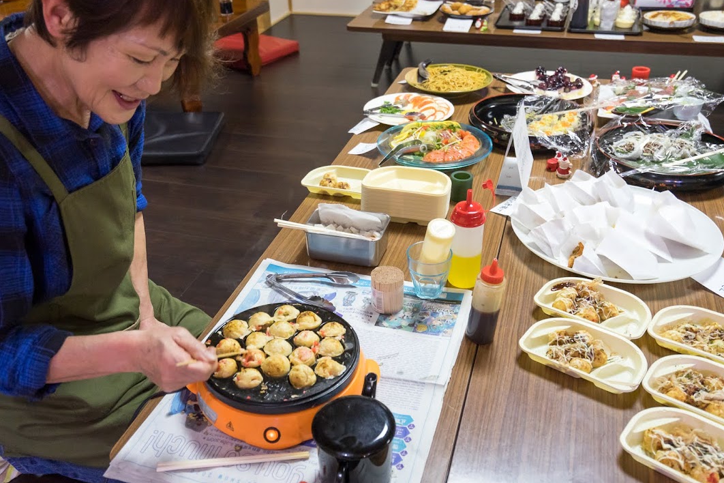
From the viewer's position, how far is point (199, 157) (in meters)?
3.34

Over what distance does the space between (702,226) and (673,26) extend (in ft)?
7.80

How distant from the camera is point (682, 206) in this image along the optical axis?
55.3 inches

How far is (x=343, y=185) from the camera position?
1623mm

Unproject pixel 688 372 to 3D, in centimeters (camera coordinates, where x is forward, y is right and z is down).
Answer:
(104, 56, 23)

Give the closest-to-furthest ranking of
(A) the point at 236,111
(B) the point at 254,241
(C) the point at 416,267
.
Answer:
(C) the point at 416,267
(B) the point at 254,241
(A) the point at 236,111

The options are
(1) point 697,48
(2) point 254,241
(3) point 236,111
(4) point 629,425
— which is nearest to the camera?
(4) point 629,425

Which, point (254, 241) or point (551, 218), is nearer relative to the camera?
point (551, 218)

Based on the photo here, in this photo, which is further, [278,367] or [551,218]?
[551,218]

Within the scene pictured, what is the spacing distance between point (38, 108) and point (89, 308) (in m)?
0.45

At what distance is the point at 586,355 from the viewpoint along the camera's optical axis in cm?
107

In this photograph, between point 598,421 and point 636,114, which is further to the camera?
point 636,114

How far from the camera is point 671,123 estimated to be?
1.81m

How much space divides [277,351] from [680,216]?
950mm

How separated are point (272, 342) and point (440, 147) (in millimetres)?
929

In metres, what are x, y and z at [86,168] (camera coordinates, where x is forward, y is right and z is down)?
(1.10, -0.51, -0.13)

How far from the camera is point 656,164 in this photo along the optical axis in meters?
1.65

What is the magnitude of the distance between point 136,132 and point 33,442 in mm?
730

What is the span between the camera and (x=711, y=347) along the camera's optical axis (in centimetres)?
108

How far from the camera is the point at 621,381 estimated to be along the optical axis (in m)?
1.03

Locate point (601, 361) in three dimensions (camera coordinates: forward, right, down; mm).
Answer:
(1071, 427, 215)

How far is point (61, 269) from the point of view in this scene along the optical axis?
110 cm

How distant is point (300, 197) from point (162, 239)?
27.3 inches
